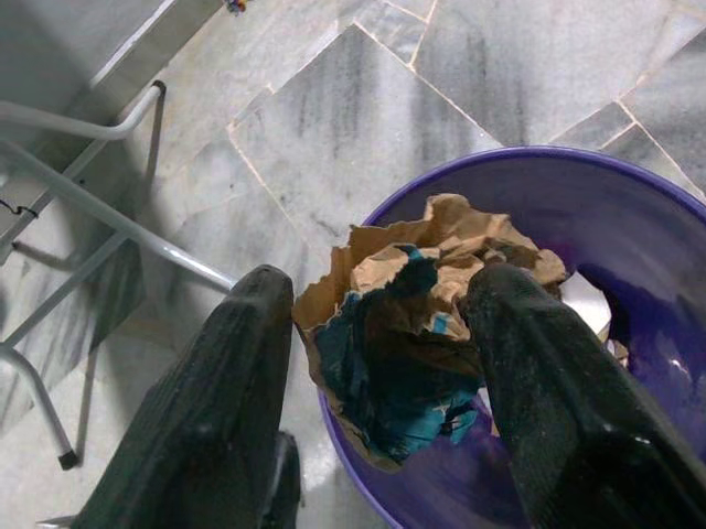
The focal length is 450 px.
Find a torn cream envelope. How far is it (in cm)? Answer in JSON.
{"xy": [464, 237], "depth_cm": 11.5}
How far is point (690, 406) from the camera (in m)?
0.355
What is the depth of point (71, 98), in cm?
98.4
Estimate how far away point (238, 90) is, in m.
0.902
